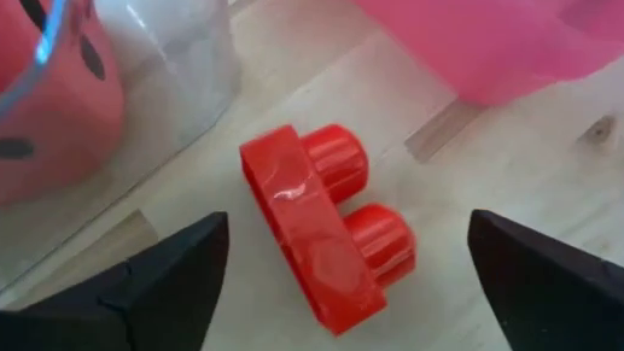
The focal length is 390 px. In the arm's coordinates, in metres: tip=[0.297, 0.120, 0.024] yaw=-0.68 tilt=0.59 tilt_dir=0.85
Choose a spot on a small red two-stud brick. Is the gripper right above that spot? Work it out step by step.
Small red two-stud brick: pixel (327, 224)
Going straight down, the gripper lands at: (349, 227)
Error right in the image: about -0.006 m
Error up in the image: about 0.000 m
Image right, in the arm's axes = (cos(yaw), sin(yaw)) = (cos(-0.68), sin(-0.68)) = (0.778, -0.629)
Image up, in the arm's axes = (-sin(yaw), cos(yaw)) = (0.629, 0.778)
Move = error right * image right + error up * image up = -0.006 * (0.778, -0.629) + 0.000 * (0.629, 0.778) = (-0.005, 0.004) m
Goal = tip + move = (0.297, 0.120) + (-0.005, 0.004) = (0.292, 0.124) m
Distance to move = sqrt((-0.005)^2 + 0.004^2) = 0.006 m
Lined up (within 0.02 m)? 0.006 < 0.02, so yes
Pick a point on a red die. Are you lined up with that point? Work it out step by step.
Red die: pixel (11, 70)
Going straight down, the gripper lands at: (349, 227)
Error right in the image: about -0.080 m
Error up in the image: about 0.033 m
Image right, in the arm's axes = (cos(yaw), sin(yaw)) = (cos(-0.68), sin(-0.68)) = (0.778, -0.629)
Image up, in the arm's axes = (-sin(yaw), cos(yaw)) = (0.629, 0.778)
Move = error right * image right + error up * image up = -0.080 * (0.778, -0.629) + 0.033 * (0.629, 0.778) = (-0.041, 0.076) m
Goal = tip + move = (0.297, 0.120) + (-0.041, 0.076) = (0.256, 0.196) m
Distance to move = sqrt((-0.041)^2 + 0.076^2) = 0.086 m
Lined up (within 0.02 m)? 0.086 >= 0.02, so no
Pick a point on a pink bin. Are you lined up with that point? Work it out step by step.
Pink bin: pixel (495, 10)
Going straight down, the gripper lands at: (349, 227)
Error right in the image: about 0.039 m
Error up in the image: about 0.056 m
Image right, in the arm's axes = (cos(yaw), sin(yaw)) = (cos(-0.68), sin(-0.68)) = (0.778, -0.629)
Image up, in the arm's axes = (-sin(yaw), cos(yaw)) = (0.629, 0.778)
Move = error right * image right + error up * image up = 0.039 * (0.778, -0.629) + 0.056 * (0.629, 0.778) = (0.066, 0.019) m
Goal = tip + move = (0.297, 0.120) + (0.066, 0.019) = (0.363, 0.139) m
Distance to move = sqrt(0.066^2 + 0.019^2) = 0.069 m
Lined up (within 0.02 m)? 0.069 >= 0.02, so no
